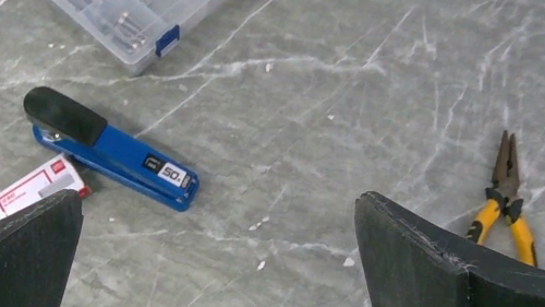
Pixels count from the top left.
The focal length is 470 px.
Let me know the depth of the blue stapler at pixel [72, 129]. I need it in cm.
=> 36.0 cm
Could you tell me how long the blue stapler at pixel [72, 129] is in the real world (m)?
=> 0.148 m
